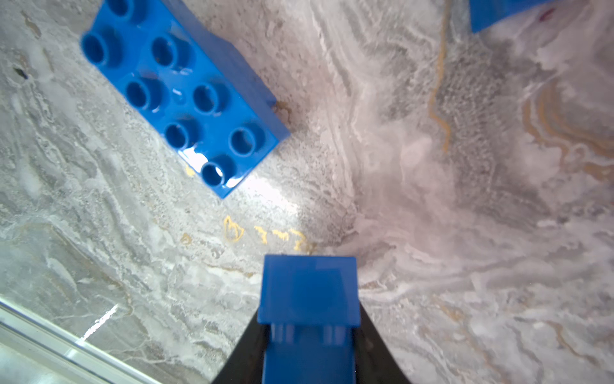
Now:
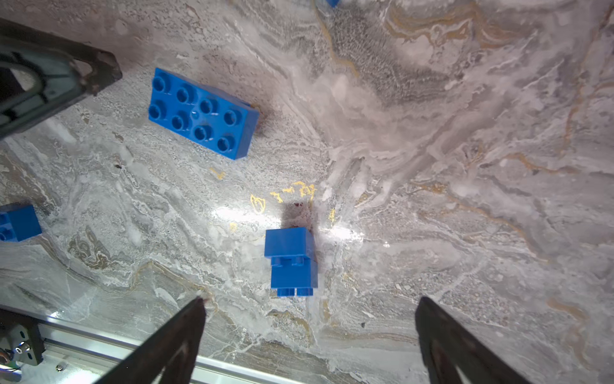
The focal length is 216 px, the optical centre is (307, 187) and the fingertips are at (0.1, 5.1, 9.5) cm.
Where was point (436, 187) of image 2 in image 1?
[455, 313]
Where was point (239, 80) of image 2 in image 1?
[275, 56]
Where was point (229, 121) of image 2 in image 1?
[239, 147]
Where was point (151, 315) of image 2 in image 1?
[34, 282]
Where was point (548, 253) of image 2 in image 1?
out of view
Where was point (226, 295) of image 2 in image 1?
[149, 305]
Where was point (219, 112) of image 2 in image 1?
[227, 113]
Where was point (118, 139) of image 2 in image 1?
[30, 29]
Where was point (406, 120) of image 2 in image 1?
[470, 233]
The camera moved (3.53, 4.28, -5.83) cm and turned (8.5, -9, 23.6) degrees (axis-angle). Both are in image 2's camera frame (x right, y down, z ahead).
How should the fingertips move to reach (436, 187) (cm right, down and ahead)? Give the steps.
In image 1: (455, 313)
Lens distortion: small
Without the rotation = (455, 313) rotated by (-8.5, 9, -23.6) degrees = (587, 285)
Disparity in x = 587 − 436 = 151 px
Pixels from centre = 587 − 307 = 280 px
Depth = (focal length × move right − pixels from centre × move ahead) / disparity = (216 × 3.53 − 280 × (-5.83)) / 151 = (762.48 − (-1632.4)) / 151 = 2394.88 / 151 = 15.9 cm
Right of the camera = (x − centre x) × depth / focal length = (436 − 307) × 15.9 / 216 = 9.5 cm
Down from the camera = (y − centre y) × depth / focal length = (187 − 187) × 15.9 / 216 = 0.0 cm
Offset = (right, down, depth) − fingertips = (9.5, 0.0, 15.9) − (0.1, 5.1, 9.5) = (9.4, -5.1, 6.4) cm
Between the fingers? no
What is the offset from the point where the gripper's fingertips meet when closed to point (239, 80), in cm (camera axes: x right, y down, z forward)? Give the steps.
In image 1: (275, 56)
Lens distortion: small, but non-square pixels can throw off triangulation
Estimated depth ≈ 16.5 cm
Right of the camera ≈ -5.2 cm
Down from the camera ≈ -7.6 cm
Offset = (right, down, depth) − fingertips = (-5.2, -7.6, 16.5) − (0.1, 5.1, 9.5) = (-5.3, -12.7, 7.0) cm
Between the fingers? no
